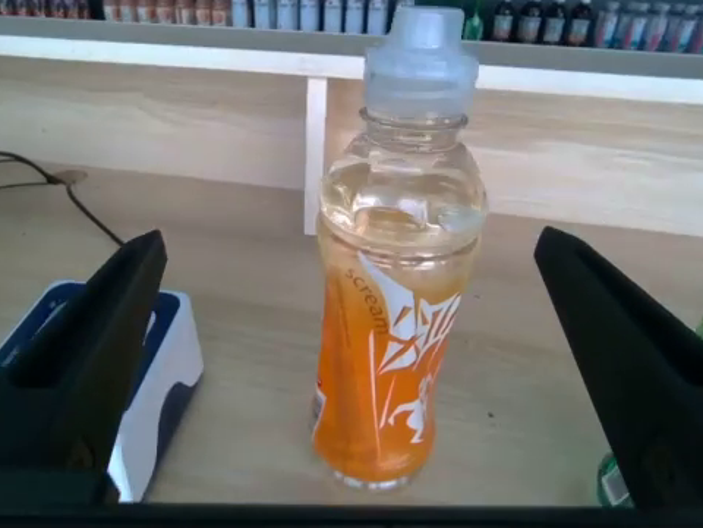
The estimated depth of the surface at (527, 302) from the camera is 39.6 centimetres.
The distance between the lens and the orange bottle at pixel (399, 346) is 19.6 centimetres.
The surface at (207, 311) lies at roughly 37.0 centimetres from the camera.
